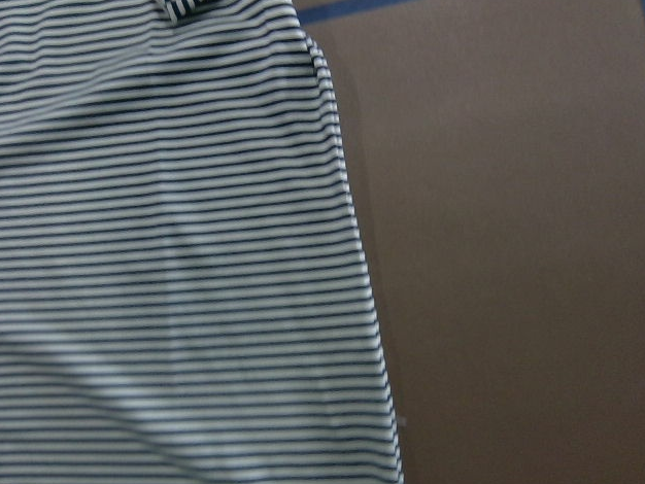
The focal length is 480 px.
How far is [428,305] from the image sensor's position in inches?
9.82

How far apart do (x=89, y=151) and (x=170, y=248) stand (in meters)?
0.081

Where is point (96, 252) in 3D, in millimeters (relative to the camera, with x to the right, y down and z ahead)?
(-134, 6, 283)

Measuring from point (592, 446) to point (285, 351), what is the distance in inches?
6.32

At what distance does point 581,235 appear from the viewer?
0.242 m

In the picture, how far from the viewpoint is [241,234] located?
269mm

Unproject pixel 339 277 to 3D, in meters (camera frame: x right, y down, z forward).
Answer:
(0.009, 0.019, 0.255)

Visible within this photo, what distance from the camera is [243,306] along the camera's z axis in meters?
0.267

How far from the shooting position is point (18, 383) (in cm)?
28.2

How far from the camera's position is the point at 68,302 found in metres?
0.283

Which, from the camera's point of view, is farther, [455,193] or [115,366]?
[115,366]

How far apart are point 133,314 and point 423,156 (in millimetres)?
188

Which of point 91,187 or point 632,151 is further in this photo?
point 91,187

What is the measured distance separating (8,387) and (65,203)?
114mm

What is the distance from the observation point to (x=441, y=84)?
25.8 cm

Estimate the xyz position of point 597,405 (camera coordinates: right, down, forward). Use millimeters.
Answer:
(136, 81, 234)

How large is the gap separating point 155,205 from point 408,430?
0.615ft

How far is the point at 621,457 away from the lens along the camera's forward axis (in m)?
0.230

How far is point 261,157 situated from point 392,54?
0.092 metres

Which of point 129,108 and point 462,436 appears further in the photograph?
point 129,108

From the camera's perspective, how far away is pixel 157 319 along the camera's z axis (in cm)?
27.6
